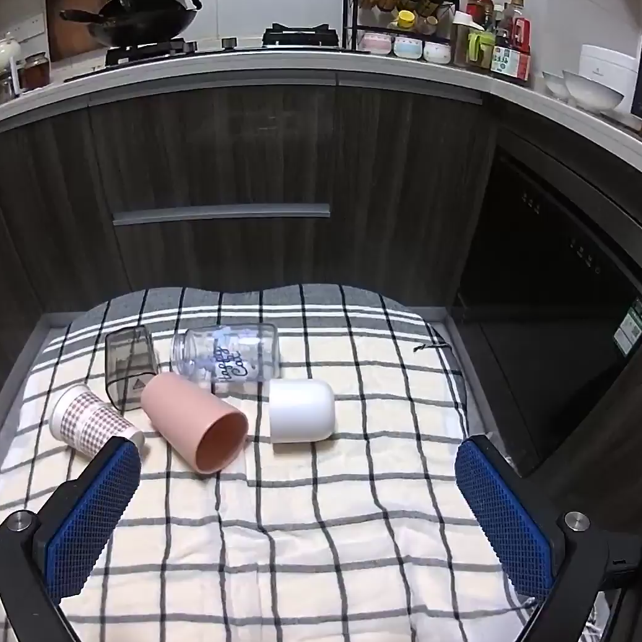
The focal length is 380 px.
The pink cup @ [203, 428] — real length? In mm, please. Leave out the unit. 120
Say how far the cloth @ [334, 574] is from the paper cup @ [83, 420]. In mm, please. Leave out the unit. 286
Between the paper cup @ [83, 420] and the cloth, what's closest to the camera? cloth
